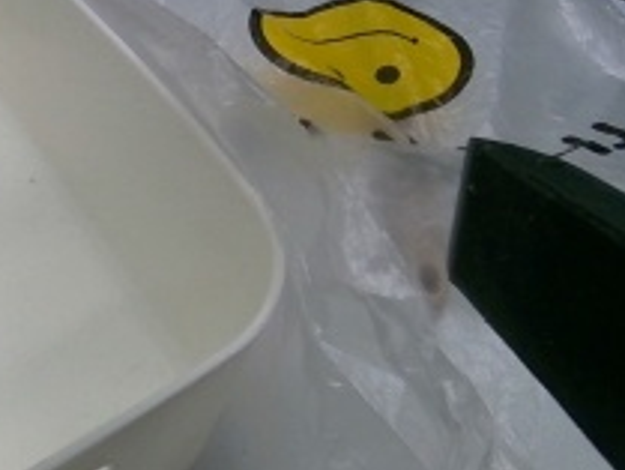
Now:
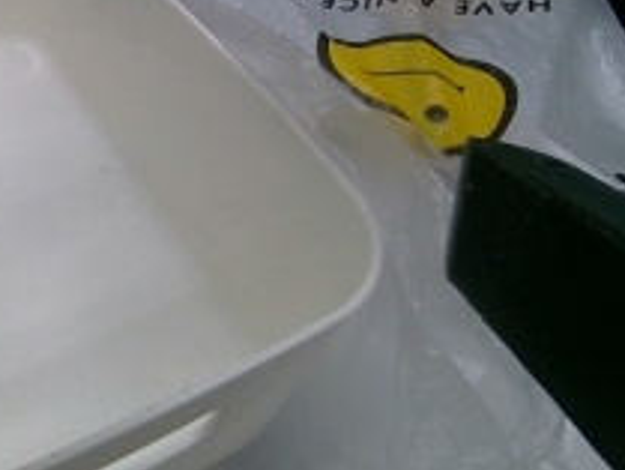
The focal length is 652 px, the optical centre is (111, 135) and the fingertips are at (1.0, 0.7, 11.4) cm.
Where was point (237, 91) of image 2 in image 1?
[138, 93]
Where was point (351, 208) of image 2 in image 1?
[255, 217]
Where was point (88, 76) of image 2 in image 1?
[12, 83]
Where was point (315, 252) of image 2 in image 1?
[229, 264]
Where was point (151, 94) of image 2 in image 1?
[66, 100]
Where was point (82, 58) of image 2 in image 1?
[4, 64]
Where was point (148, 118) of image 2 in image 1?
[67, 125]
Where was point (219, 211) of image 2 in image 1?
[141, 220]
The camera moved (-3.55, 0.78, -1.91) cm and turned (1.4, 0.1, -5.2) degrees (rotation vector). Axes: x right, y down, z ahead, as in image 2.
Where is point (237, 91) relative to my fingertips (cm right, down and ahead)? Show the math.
Same point in image 1: (138, 93)
Lens distortion: small
With the camera's turn undone = (138, 93) rotated by (-1.4, -0.1, 5.2) degrees = (140, 112)
Shift in x = 140 - 237 = -97 px
Pixels from centre = 140 - 111 = 29 px
Depth = (focal length * move right - pixels from centre * move ahead) / shift = (652 * (-3.55) - 29 * (-1.91)) / (-97) = (-2314.6 - (-55.39)) / (-97) = -2259.21 / (-97) = 23.3 cm
Right of the camera = (x - centre x) * depth / focal length = (237 - 111) * 23.3 / 652 = 4.5 cm
Down from the camera = (y - centre y) * depth / focal length = (91 - 135) * 23.3 / 652 = -1.6 cm
From the fingertips = (right, down, depth) - fingertips = (4.5, -1.6, 23.3) - (1.0, 0.7, 11.4) = (3.5, -2.3, 11.9) cm
Would closing now pinch that exact spot? no
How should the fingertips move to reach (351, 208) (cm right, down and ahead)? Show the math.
Same point in image 1: (255, 217)
Lens distortion: small
With the camera's turn undone = (255, 217) rotated by (-1.4, -0.1, 5.2) degrees = (246, 246)
Shift in x = 246 - 351 = -105 px
Pixels from centre = 246 - 111 = 135 px
Depth = (focal length * move right - pixels from centre * move ahead) / shift = (652 * (-3.55) - 135 * (-1.91)) / (-105) = (-2314.6 - (-257.85)) / (-105) = -2056.75 / (-105) = 19.6 cm
Right of the camera = (x - centre x) * depth / focal length = (351 - 111) * 19.6 / 652 = 7.2 cm
Down from the camera = (y - centre y) * depth / focal length = (208 - 135) * 19.6 / 652 = 2.2 cm
From the fingertips = (right, down, depth) - fingertips = (7.2, 2.2, 19.6) - (1.0, 0.7, 11.4) = (6.2, 1.5, 8.2) cm
Would closing now pinch that exact spot? no
